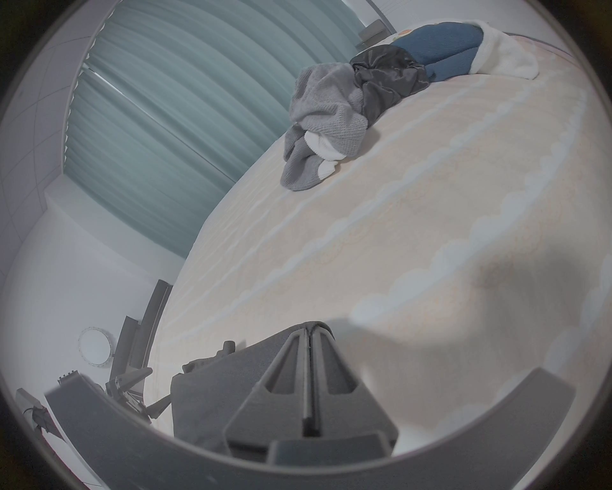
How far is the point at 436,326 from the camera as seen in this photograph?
0.06 meters

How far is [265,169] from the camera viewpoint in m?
0.56

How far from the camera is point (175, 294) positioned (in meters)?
0.64

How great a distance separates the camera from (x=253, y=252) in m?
0.25

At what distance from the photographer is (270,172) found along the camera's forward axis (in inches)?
18.60

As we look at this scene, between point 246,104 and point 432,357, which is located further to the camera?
point 246,104

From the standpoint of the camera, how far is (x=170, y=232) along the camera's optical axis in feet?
5.91

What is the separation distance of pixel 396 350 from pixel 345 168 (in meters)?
0.19

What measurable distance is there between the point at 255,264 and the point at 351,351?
0.17 meters

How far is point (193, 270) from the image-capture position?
1.855ft

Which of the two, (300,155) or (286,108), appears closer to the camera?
(300,155)

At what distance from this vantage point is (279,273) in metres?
0.17

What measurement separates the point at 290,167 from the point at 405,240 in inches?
8.47

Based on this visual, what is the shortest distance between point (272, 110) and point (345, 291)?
1.46 metres

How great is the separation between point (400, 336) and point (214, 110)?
5.388 feet

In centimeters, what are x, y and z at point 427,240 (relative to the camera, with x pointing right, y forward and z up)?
(7.5, 8.8, 0.3)

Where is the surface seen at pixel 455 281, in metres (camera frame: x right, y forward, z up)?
(0.078, 0.067, -0.019)

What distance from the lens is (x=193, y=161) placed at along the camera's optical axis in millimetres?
1255

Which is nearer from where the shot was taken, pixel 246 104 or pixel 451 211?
pixel 451 211

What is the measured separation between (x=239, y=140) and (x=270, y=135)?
274mm

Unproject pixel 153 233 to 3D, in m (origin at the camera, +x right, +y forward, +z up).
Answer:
(-2.111, 1.777, 0.164)

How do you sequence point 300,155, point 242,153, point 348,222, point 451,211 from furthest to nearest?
1. point 242,153
2. point 300,155
3. point 348,222
4. point 451,211

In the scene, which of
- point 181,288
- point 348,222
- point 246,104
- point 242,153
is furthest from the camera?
point 242,153
